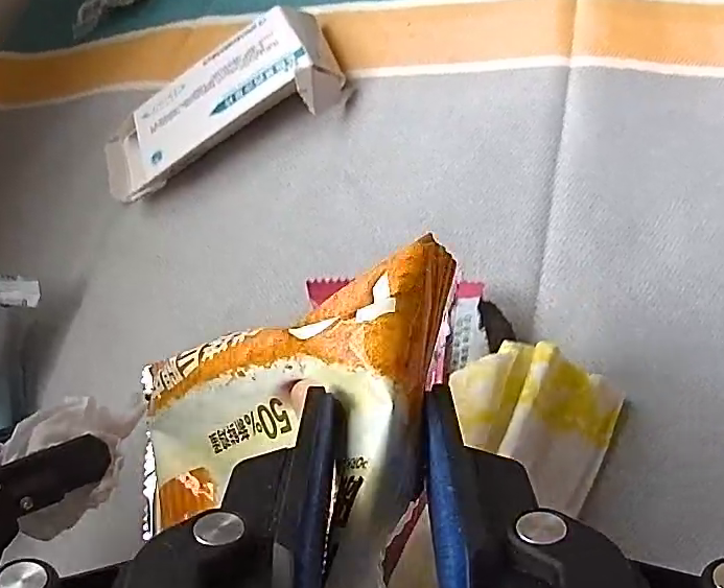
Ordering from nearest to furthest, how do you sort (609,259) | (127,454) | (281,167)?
(609,259) → (127,454) → (281,167)

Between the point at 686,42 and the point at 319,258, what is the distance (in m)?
0.20

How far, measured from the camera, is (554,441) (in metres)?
0.20

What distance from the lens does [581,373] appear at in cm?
20.6

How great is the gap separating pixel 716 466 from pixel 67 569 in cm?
28.8

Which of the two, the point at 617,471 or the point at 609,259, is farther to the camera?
the point at 609,259

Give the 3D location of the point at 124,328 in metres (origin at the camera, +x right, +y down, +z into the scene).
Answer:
(-0.121, 0.019, 0.313)

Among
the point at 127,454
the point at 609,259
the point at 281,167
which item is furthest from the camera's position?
the point at 281,167

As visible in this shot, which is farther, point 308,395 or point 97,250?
point 97,250

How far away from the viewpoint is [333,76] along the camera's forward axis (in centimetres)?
31.0

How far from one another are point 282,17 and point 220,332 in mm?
170

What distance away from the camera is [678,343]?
0.22m

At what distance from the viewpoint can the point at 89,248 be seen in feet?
1.13

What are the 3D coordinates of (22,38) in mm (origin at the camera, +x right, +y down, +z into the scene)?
(-299, -218, 473)

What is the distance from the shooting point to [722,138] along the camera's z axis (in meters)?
0.24

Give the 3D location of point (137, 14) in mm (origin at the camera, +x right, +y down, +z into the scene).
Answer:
(-168, -204, 423)

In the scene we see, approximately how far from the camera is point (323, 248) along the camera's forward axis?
0.29 metres

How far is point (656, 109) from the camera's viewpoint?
25.3 cm

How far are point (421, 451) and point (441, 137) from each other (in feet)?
0.66

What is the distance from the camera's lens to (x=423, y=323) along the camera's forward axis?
12.6 centimetres

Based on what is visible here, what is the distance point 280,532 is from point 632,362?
17.7 centimetres

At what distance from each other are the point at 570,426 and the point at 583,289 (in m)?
0.06

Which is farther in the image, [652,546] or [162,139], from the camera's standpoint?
[162,139]
